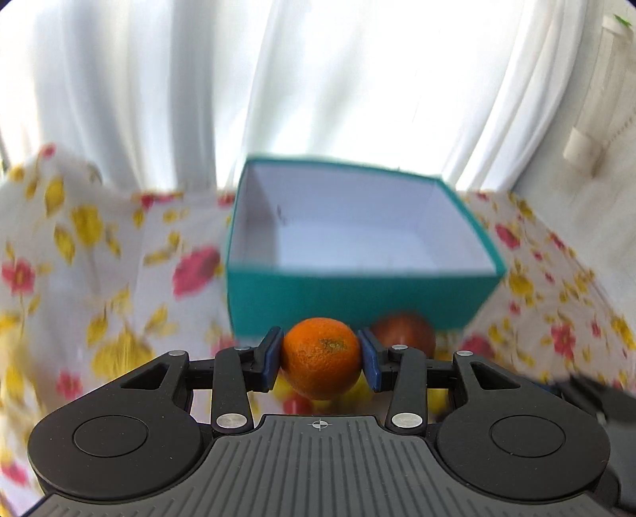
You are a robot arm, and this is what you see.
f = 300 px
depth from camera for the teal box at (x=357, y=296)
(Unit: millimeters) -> 264 mm
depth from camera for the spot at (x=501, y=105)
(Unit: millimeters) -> 481 mm
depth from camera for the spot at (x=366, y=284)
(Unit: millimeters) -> 253 mm
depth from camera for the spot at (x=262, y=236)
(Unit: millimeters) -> 422 mm
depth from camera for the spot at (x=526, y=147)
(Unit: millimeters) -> 592 mm
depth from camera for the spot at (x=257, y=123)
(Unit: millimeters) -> 423 mm
